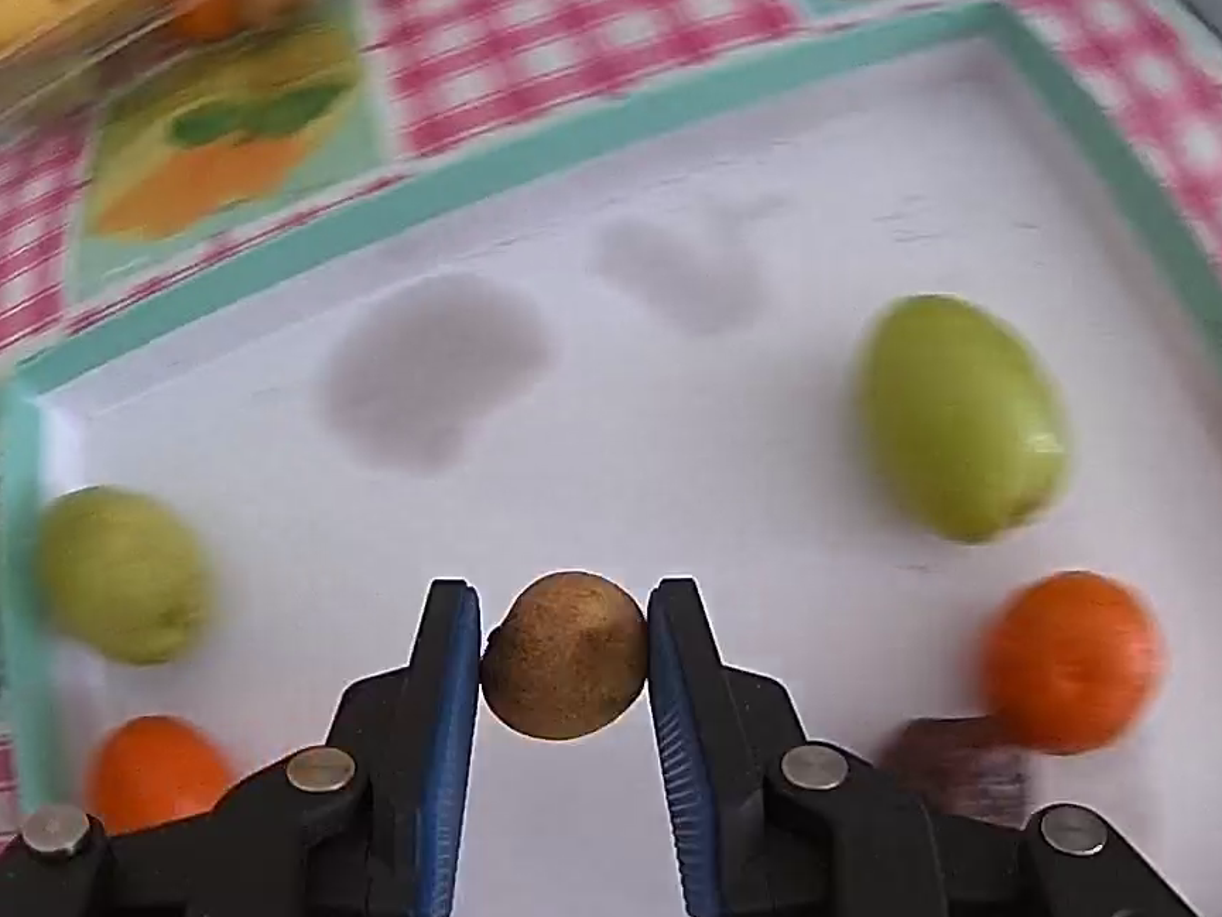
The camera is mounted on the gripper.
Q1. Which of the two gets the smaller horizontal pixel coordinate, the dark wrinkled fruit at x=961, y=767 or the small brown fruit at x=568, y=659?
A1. the small brown fruit

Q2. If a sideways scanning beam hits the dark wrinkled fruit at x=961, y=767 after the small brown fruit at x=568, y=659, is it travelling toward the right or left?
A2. right

